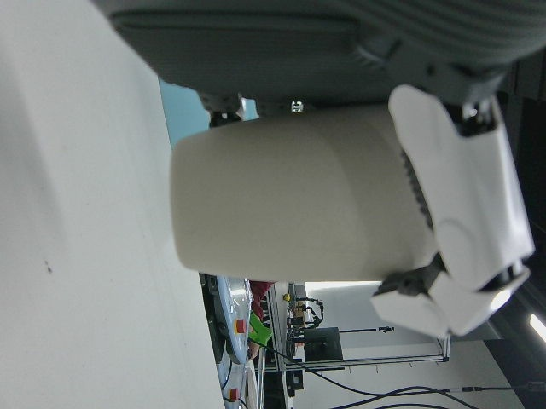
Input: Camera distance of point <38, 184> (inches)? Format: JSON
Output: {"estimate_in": 11.0}
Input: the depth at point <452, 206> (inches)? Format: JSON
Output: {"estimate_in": 3.3}
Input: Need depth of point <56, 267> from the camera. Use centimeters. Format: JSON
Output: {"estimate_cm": 29.1}
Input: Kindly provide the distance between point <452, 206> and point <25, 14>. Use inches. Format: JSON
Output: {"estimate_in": 12.6}
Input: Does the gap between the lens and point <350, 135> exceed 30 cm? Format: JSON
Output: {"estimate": false}
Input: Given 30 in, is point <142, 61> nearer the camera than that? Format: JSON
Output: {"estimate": true}
